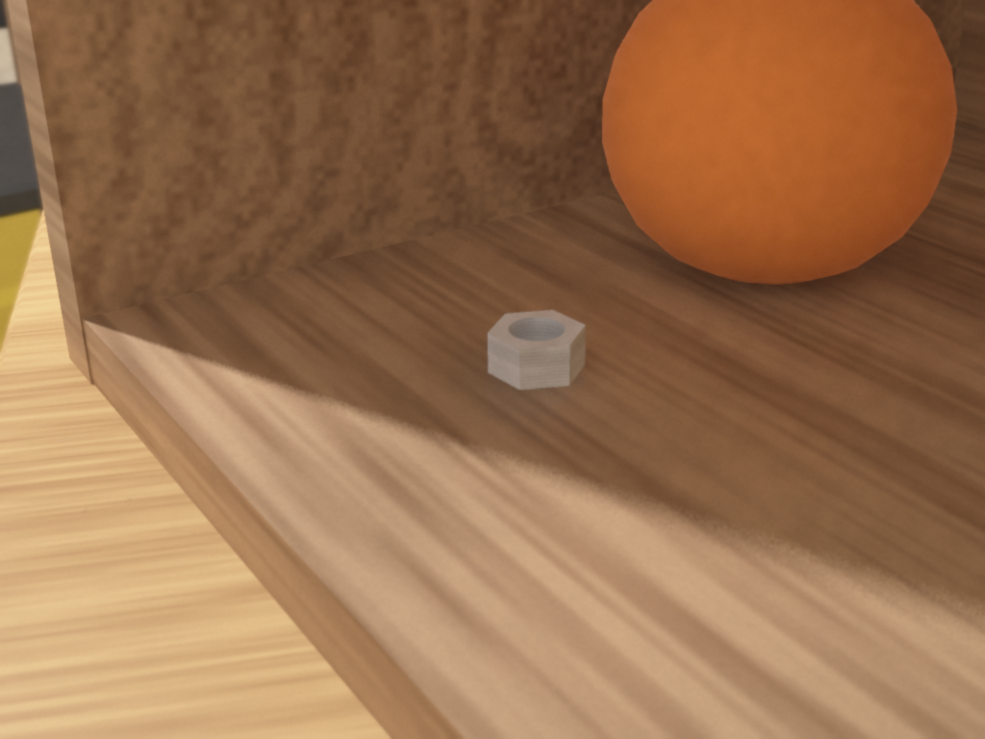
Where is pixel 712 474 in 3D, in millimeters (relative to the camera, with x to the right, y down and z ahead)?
(36, 17, 218)

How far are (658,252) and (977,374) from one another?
0.082 meters

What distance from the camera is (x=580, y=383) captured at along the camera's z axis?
0.815 ft

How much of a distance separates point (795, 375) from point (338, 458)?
3.41 inches

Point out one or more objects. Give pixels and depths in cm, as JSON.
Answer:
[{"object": "nut", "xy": [536, 358], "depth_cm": 24.3}]

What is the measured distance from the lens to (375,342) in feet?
0.873

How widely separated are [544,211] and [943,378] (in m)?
0.117

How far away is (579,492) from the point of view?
0.703 ft

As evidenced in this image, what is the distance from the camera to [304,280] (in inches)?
11.62

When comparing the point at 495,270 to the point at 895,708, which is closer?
the point at 895,708

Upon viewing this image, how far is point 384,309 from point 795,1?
0.101 metres

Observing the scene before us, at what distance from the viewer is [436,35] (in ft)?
0.983

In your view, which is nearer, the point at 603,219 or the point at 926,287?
the point at 926,287

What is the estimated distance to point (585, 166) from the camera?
0.337 m

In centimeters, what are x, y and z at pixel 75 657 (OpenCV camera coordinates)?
(-6.3, 4.3, 20.3)

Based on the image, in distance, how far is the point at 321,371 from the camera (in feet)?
0.835

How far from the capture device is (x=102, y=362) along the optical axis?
27.4 cm

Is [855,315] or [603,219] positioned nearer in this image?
[855,315]
